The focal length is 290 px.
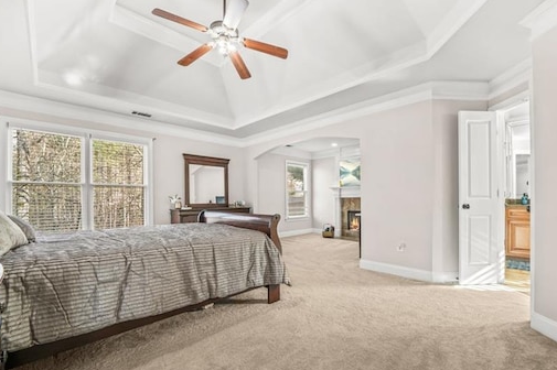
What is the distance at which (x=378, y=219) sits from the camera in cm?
400

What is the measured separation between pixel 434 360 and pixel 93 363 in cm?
218

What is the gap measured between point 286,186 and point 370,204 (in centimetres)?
370

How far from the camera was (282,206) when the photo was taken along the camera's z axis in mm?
7532

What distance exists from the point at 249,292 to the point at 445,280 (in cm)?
238

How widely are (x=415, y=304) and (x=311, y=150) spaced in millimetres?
5716

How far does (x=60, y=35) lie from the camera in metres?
3.46

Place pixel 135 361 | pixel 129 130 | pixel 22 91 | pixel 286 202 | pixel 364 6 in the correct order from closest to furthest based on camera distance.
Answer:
pixel 135 361 < pixel 364 6 < pixel 22 91 < pixel 129 130 < pixel 286 202

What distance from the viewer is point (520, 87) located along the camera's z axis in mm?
2944

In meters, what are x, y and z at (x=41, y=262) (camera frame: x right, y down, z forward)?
(-1.29, 0.43, 1.67)

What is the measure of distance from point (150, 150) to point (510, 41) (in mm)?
5220

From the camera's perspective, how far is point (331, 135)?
4775 millimetres

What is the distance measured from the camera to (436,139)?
11.3ft

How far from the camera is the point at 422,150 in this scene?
3.52 meters

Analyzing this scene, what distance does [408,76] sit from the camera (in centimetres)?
330

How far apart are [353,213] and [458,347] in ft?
17.9

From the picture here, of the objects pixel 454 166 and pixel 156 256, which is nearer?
pixel 156 256

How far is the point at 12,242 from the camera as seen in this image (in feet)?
5.93

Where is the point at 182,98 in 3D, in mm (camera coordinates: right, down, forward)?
(-1544, -1412, 4919)

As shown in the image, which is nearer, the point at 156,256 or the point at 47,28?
the point at 156,256

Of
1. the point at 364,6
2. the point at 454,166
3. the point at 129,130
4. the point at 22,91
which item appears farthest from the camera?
the point at 129,130

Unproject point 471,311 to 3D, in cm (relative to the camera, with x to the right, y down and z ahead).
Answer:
(178, 116, 243)

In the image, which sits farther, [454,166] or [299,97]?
[299,97]
